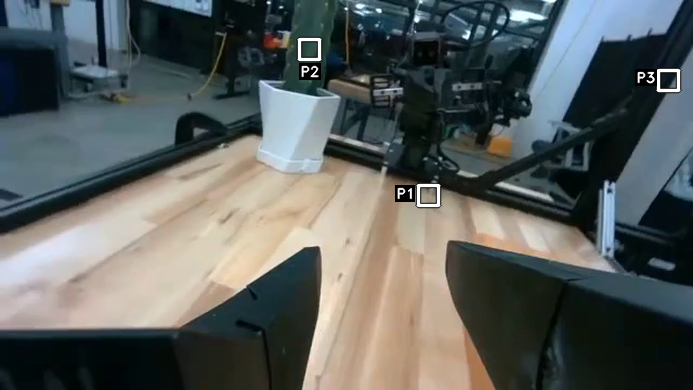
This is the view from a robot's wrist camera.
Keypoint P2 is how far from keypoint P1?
Around 353 millimeters.
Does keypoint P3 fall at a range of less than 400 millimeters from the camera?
No.
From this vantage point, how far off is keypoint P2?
Around 574 millimeters.
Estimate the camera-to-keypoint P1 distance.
Around 706 millimeters.
